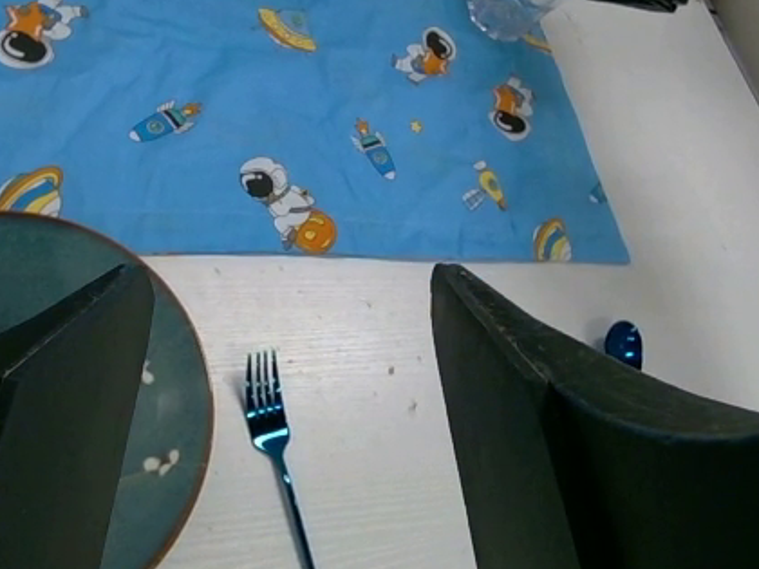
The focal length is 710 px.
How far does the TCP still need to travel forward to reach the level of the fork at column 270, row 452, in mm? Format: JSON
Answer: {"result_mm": 61}
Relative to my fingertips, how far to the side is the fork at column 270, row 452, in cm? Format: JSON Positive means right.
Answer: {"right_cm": -1.9}
